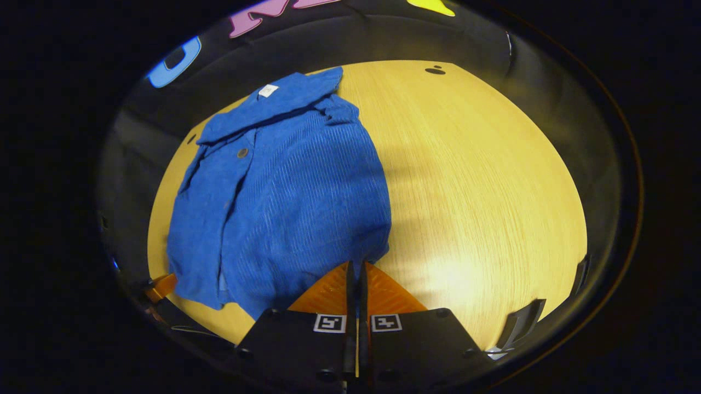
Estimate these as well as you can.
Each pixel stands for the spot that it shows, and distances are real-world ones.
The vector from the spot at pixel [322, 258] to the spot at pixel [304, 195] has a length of 7 centimetres.
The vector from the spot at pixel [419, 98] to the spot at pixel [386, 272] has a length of 31 centimetres.
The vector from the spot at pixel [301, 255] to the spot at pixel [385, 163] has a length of 14 centimetres.
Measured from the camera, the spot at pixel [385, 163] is 19 centimetres away.
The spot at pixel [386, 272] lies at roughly 14 centimetres from the camera.
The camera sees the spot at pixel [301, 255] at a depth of 14 centimetres.
